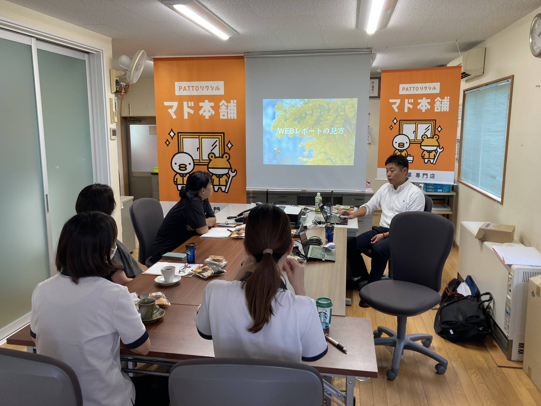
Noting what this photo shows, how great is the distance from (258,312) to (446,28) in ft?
12.5

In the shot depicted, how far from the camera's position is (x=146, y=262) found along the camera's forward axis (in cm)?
328

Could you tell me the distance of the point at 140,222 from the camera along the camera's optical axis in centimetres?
327

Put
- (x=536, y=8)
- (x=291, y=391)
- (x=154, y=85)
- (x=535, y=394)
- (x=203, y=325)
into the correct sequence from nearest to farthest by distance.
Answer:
(x=291, y=391) → (x=203, y=325) → (x=535, y=394) → (x=536, y=8) → (x=154, y=85)

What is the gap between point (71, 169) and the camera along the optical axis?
13.1ft

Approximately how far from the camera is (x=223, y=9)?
129 inches

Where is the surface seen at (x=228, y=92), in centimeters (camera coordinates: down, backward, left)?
(-143, -516, 55)

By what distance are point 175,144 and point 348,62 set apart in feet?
8.14

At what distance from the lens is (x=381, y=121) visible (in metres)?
5.11

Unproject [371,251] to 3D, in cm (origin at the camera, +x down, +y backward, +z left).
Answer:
(47, -383, -98)

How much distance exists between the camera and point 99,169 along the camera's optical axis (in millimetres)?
4340

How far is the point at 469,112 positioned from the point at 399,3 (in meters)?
2.80

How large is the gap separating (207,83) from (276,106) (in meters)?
0.96

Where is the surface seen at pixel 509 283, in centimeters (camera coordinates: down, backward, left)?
(57, -280, -169)

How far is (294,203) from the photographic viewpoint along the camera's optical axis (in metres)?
5.25

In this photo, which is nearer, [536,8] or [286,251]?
[286,251]

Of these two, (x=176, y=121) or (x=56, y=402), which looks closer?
(x=56, y=402)

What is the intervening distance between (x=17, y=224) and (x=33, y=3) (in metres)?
1.79

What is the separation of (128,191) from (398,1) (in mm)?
6537

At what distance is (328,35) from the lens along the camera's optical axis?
4.18 meters

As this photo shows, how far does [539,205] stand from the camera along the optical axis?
3158 millimetres

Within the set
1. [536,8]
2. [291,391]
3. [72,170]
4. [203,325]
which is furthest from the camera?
[72,170]

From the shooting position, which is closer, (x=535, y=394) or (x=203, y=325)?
(x=203, y=325)
